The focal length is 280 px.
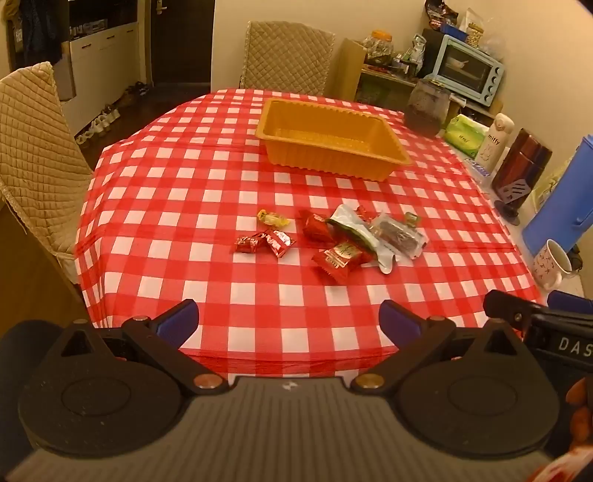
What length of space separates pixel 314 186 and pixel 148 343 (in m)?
0.41

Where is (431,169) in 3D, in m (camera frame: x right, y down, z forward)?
(0.339, -0.154, 0.582)

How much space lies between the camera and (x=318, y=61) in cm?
118.4

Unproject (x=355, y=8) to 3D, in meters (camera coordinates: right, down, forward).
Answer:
(0.370, -1.248, 1.117)

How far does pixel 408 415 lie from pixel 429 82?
2.815 ft

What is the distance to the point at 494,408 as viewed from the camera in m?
0.04

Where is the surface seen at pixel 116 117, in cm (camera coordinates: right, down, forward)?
(-163.6, -110.8, 208.4)

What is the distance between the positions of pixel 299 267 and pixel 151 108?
2.74m

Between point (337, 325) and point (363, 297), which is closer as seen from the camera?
point (337, 325)

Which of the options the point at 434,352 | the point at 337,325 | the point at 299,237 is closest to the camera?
the point at 434,352

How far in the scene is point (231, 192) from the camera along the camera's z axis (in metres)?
0.42

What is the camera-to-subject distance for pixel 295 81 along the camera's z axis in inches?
49.19

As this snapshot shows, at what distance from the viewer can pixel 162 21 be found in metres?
2.20

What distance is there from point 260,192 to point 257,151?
12.5 cm

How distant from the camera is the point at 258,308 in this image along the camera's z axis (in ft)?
0.97

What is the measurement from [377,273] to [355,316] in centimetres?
7.5

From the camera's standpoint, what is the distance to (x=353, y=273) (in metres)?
0.35

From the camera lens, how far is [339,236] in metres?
0.37

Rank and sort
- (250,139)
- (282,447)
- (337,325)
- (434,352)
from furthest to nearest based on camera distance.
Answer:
1. (250,139)
2. (337,325)
3. (434,352)
4. (282,447)

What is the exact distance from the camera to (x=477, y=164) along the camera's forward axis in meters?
0.61

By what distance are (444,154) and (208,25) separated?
2.93 m

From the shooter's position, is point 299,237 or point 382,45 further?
point 382,45
